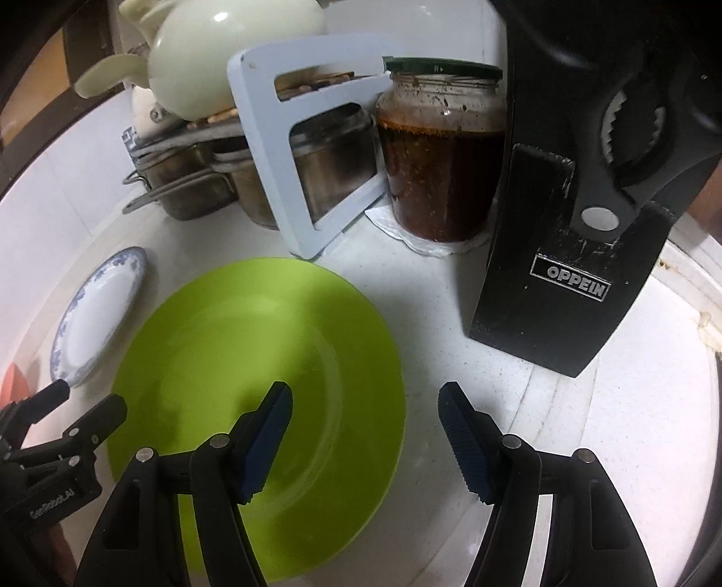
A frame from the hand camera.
Give me the direct distance from the surface at (377,395) to the surface at (284,519). (in cm) Format: JSON
Answer:
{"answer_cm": 8.3}
Locate a lime-green plate with one point. Format: JSON
Answer:
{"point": [252, 361]}
Where in the image do you see the black knife block, and how far from the camera (in cm)? Format: JSON
Answer:
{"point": [564, 271], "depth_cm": 10.1}
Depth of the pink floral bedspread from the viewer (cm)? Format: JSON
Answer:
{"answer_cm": null}
Has the surface at (491,211) got more than 10 cm of space between it and the camera? Format: JSON
Answer:
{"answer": true}
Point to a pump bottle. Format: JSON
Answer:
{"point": null}
